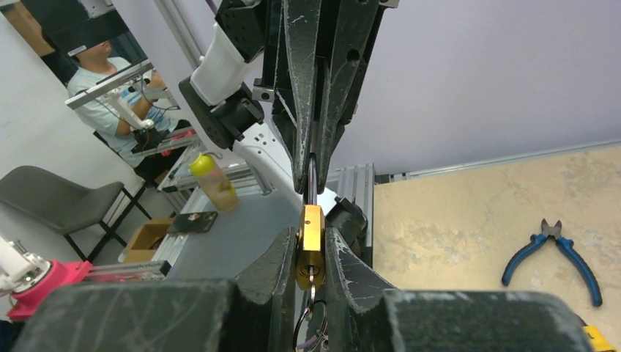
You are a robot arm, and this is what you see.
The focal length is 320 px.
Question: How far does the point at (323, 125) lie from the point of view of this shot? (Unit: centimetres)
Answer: 17.9 cm

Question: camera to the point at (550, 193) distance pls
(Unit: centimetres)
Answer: 59.6 cm

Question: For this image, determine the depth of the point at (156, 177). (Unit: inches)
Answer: 69.2 in

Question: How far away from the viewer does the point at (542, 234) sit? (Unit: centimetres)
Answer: 52.2 cm

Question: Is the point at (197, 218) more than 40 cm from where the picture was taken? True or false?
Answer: true

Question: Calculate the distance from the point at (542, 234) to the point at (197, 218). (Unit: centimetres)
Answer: 80.5 cm

